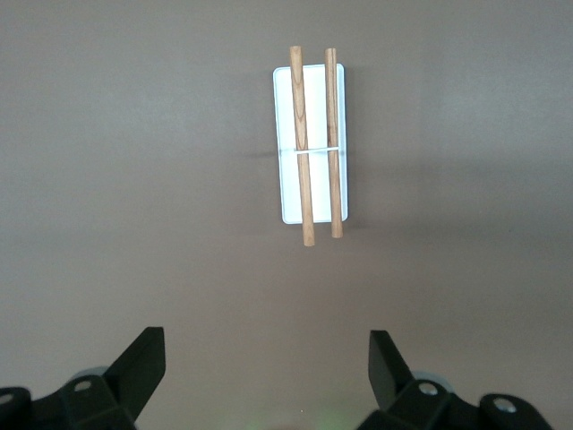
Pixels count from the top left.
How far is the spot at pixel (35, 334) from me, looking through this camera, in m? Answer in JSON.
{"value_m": 0.642}
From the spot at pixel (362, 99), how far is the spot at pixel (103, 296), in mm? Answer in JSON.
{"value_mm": 558}
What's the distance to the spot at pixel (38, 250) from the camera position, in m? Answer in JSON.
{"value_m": 0.604}
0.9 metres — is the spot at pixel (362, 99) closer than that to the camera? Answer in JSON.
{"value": true}
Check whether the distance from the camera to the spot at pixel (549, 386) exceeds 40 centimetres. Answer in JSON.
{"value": true}
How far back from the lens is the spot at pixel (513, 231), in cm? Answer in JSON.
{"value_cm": 56.9}
